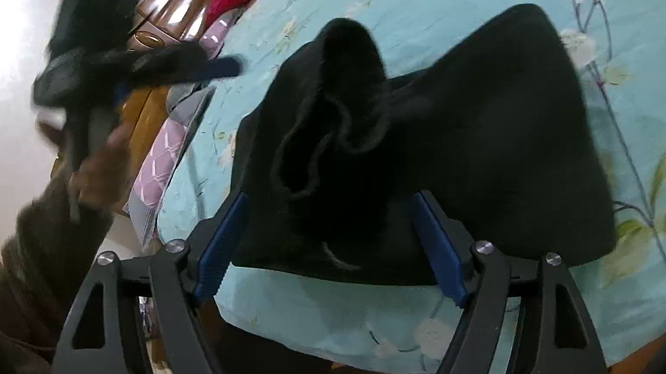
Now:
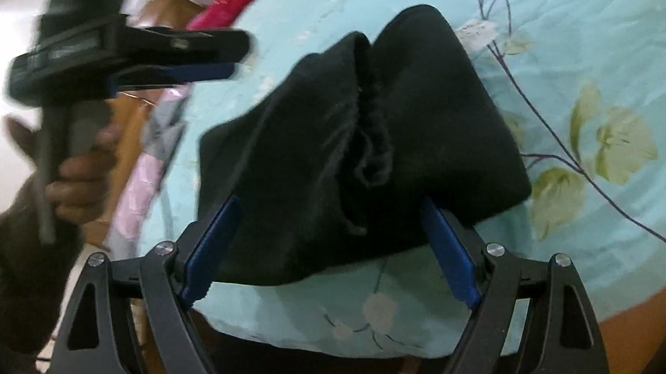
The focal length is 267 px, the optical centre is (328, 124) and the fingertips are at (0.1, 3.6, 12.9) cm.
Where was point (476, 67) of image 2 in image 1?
[580, 89]
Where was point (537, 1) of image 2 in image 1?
[634, 28]
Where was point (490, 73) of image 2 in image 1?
[590, 100]
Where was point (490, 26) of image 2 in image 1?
[589, 43]
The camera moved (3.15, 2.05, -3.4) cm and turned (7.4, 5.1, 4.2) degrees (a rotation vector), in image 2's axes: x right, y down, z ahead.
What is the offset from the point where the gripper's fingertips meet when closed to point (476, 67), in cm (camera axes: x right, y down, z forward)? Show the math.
Same point in image 1: (580, 89)
Lens distortion: too large to triangulate
Depth by eye ~ 14.5 cm
Right of the camera ~ 9.2 cm
Down from the camera ~ -3.6 cm
From the fingertips = (right, down, depth) - fingertips = (9.2, -3.6, 14.5) - (0.1, 3.6, 12.9) = (9.1, -7.2, 1.6) cm
Between the fingers? no
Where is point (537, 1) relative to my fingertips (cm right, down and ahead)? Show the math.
Same point in image 1: (634, 28)
Lens distortion: too large to triangulate
Depth by eye ~ 12.2 cm
Right of the camera ~ 14.0 cm
Down from the camera ~ -8.2 cm
From the fingertips = (right, down, depth) - fingertips = (14.0, -8.2, 12.2) - (0.1, 3.6, 12.9) = (13.9, -11.8, -0.7) cm
Between the fingers? no
